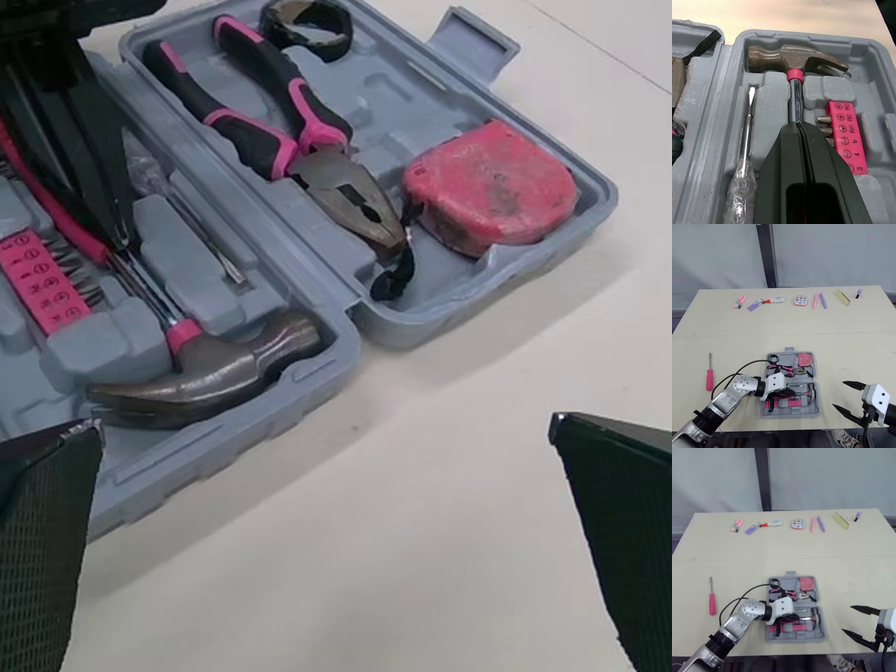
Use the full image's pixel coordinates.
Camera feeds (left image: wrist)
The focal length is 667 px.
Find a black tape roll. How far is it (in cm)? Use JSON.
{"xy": [305, 17], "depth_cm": 33.7}
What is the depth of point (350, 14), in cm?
32.7
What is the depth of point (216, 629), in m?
0.178
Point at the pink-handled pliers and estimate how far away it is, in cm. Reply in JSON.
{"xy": [296, 127], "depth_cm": 27.9}
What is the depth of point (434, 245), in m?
0.262
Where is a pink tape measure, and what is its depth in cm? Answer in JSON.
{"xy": [489, 182], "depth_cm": 25.5}
